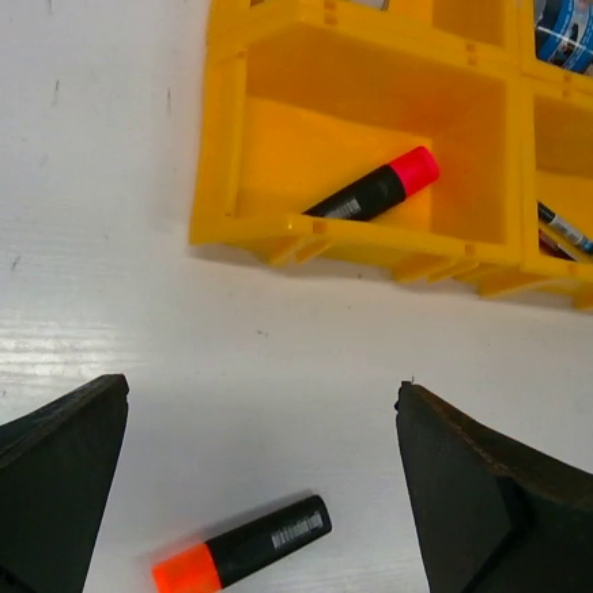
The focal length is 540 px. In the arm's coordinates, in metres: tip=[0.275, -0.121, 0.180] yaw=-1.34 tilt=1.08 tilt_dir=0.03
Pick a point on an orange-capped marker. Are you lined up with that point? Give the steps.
Orange-capped marker: pixel (235, 554)
Going straight down, the gripper lands at: (170, 405)
Error right in the picture ≈ 0.036 m
Error up in the picture ≈ -0.081 m
Picture right, in the arm's axes = (cos(yaw), sin(yaw)) = (cos(-1.34), sin(-1.34)) = (0.229, -0.973)
Picture up, in the arm's axes = (-sin(yaw), cos(yaw)) = (0.973, 0.229)
Move = error right * picture right + error up * picture up = 0.036 * (0.229, -0.973) + (-0.081) * (0.973, 0.229) = (-0.071, -0.054) m
Goal = tip + move = (0.275, -0.121) + (-0.071, -0.054) = (0.204, -0.175) m
Length of the move = sqrt((-0.071)^2 + (-0.054)^2) = 0.089 m
Lined up (within 0.02 m)? 0.089 >= 0.02, so no
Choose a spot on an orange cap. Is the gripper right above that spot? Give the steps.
Orange cap: pixel (185, 578)
Going straight down, the gripper lands at: (170, 405)
Error right in the picture ≈ 0.009 m
Error up in the picture ≈ -0.092 m
Picture right, in the arm's axes = (cos(yaw), sin(yaw)) = (cos(-1.34), sin(-1.34)) = (0.229, -0.973)
Picture up, in the arm's axes = (-sin(yaw), cos(yaw)) = (0.973, 0.229)
Move = error right * picture right + error up * picture up = 0.009 * (0.229, -0.973) + (-0.092) * (0.973, 0.229) = (-0.087, -0.030) m
Goal = tip + move = (0.275, -0.121) + (-0.087, -0.030) = (0.188, -0.151) m
Length of the move = sqrt((-0.087)^2 + (-0.030)^2) = 0.092 m
Lined up (within 0.02 m)? 0.092 >= 0.02, so no
